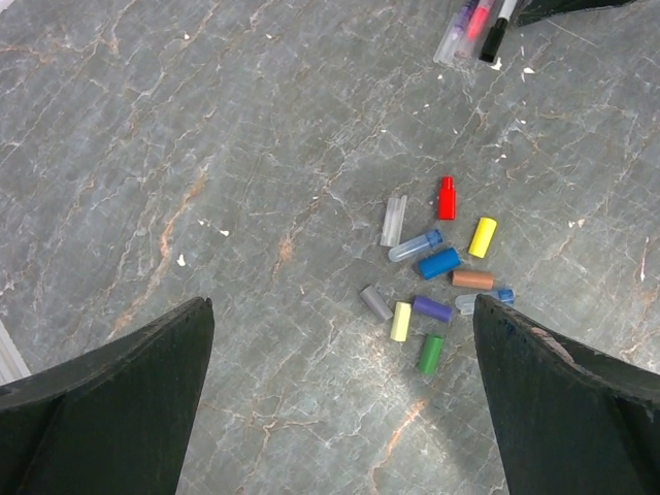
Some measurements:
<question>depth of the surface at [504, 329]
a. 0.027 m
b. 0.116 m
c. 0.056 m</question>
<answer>b. 0.116 m</answer>
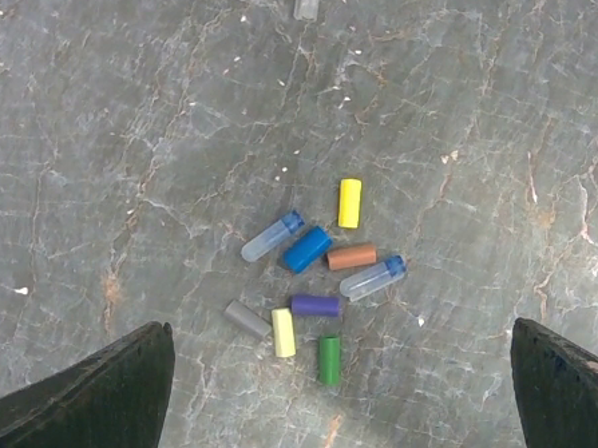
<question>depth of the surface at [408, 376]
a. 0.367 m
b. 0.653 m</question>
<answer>a. 0.367 m</answer>
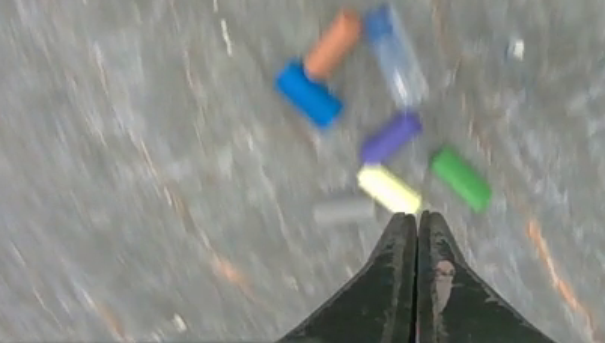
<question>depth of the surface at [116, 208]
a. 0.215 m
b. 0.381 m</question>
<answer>b. 0.381 m</answer>
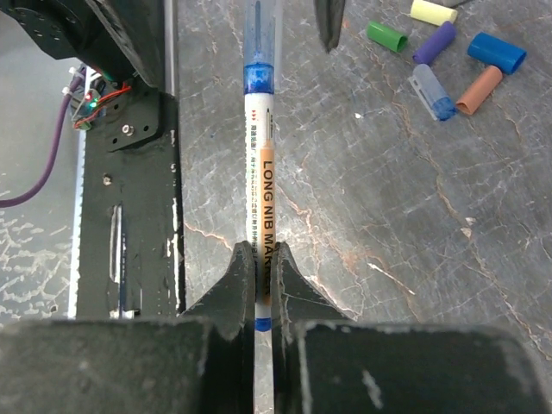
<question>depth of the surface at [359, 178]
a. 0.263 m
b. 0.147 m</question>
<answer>a. 0.263 m</answer>
